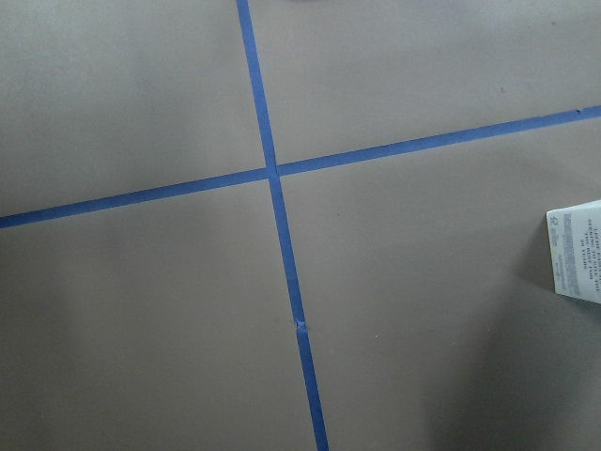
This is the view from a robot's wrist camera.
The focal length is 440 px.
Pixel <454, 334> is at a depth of 37 cm.
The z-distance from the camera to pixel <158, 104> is 38 cm.
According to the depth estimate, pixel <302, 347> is 37 cm from the camera.
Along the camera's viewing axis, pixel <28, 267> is 38 cm out.
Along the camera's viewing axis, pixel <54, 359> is 38 cm out.
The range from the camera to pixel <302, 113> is 37 cm.
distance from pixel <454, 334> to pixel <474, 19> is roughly 27 cm
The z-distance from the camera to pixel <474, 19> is 37 cm.
